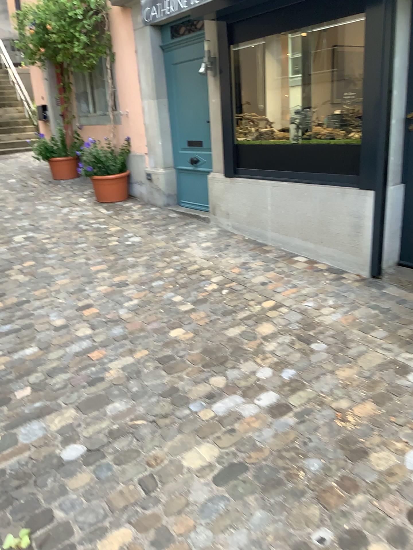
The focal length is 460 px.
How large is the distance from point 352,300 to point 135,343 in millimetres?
1499

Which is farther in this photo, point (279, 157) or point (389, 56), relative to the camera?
point (279, 157)

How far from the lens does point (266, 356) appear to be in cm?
257

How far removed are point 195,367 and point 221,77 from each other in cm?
303

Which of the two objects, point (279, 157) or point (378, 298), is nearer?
point (378, 298)

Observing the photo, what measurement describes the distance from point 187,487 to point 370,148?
256 cm

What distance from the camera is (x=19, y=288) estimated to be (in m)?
3.63

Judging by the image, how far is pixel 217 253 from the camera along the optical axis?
4.11 m

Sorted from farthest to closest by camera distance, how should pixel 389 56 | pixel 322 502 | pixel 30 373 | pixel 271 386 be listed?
pixel 389 56, pixel 30 373, pixel 271 386, pixel 322 502

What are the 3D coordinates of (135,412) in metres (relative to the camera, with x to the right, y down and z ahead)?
(-0.33, 0.68, 2.18)

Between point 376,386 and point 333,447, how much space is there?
0.51 metres

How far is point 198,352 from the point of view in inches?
104

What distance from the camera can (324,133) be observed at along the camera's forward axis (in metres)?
3.76

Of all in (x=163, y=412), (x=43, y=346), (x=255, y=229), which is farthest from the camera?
(x=255, y=229)

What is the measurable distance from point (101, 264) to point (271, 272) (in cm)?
147

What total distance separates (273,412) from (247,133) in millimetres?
3046

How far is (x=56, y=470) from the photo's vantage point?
1877 millimetres

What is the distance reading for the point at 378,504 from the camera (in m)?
1.64

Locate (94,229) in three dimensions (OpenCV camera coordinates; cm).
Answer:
(-119, -42, 494)

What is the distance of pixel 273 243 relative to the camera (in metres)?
4.20

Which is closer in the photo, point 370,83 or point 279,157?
point 370,83

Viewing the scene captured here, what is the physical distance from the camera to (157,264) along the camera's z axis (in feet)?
12.9

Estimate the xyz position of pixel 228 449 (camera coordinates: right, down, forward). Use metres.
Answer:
(0.09, 0.76, 1.93)
